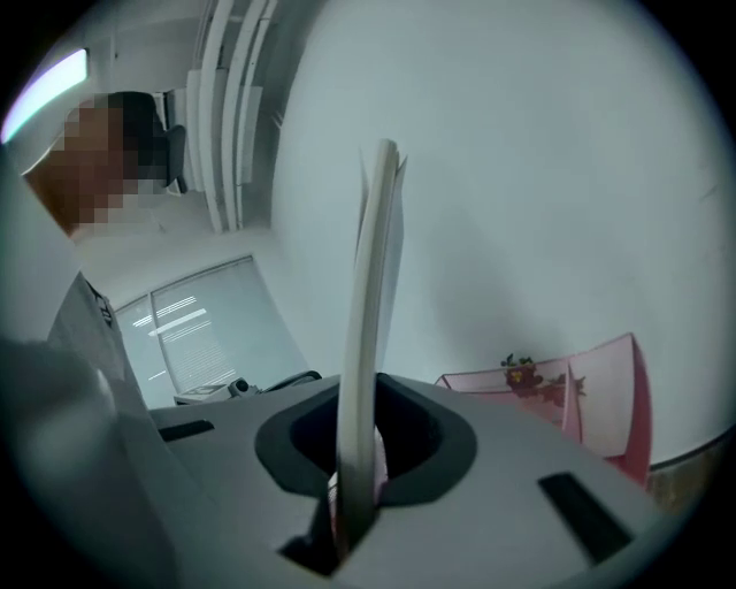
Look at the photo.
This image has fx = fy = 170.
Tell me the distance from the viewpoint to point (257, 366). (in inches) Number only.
44.7
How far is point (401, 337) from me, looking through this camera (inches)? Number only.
27.7
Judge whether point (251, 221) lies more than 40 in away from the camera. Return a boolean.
true
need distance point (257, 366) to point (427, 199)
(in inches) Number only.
58.5
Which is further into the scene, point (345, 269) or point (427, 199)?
point (345, 269)
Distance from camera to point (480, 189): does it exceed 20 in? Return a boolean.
false
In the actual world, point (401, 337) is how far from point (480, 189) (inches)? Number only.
23.0
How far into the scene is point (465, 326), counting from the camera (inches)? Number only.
19.2
